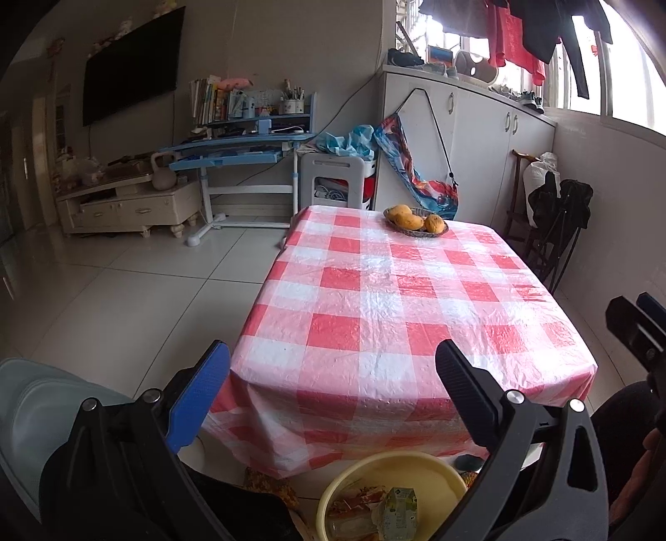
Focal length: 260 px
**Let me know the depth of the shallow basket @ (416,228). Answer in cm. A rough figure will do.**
I'd say 53 cm.

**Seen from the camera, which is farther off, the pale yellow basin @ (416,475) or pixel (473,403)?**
The pale yellow basin @ (416,475) is more distant.

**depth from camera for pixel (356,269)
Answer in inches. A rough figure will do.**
Somewhere near 16 in.

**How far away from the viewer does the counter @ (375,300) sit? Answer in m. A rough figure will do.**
The depth is 0.34 m.

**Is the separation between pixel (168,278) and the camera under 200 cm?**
yes

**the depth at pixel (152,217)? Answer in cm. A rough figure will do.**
Estimated at 131 cm.

